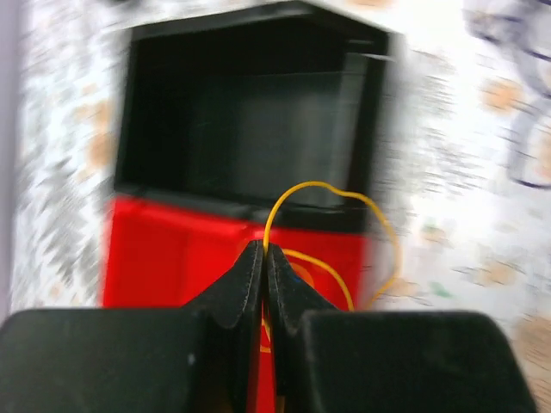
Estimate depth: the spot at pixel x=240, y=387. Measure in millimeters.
Roughly 62 millimeters.

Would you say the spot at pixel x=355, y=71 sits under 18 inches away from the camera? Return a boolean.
True

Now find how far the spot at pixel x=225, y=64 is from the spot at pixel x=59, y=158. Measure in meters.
Roughly 0.279 meters.

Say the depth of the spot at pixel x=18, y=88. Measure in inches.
Roughly 18.0 inches.

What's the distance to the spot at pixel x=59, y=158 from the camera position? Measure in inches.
Roughly 16.2 inches.

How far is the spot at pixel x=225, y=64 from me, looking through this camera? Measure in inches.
Roughly 10.0 inches.

